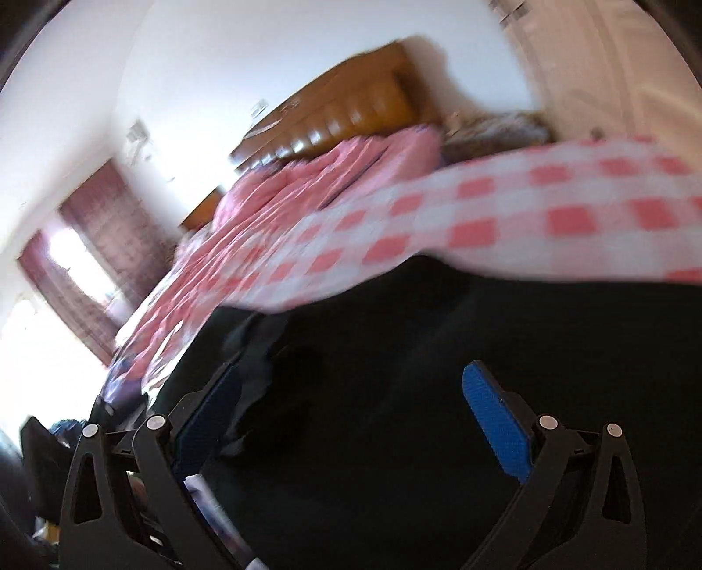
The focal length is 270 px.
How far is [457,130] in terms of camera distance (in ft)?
4.01

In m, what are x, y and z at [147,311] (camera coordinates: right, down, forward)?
(-1.018, 0.104, 1.051)

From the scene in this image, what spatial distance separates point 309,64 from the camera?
1.32 m

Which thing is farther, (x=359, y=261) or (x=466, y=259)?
(x=359, y=261)

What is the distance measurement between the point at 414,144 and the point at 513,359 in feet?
3.88

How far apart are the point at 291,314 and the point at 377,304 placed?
0.294ft

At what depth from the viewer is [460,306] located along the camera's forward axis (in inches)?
7.86

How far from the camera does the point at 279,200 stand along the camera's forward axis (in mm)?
1247

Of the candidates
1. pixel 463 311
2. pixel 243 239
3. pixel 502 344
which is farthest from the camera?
pixel 243 239

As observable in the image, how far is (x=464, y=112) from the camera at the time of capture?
1.25 m

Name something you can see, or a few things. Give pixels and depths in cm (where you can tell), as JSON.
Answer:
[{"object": "curtained window", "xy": [88, 246]}, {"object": "wooden headboard", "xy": [342, 114], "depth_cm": 141.0}]

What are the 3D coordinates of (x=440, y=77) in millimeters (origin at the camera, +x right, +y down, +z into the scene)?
(504, -1237, 1145)

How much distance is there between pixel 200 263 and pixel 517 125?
1729 millimetres

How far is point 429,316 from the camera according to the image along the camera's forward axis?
21.1cm

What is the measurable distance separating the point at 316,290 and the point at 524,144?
1231 millimetres

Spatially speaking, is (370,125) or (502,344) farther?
(370,125)

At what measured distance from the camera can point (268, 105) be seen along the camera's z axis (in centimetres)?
164.5

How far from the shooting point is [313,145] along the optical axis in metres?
1.64
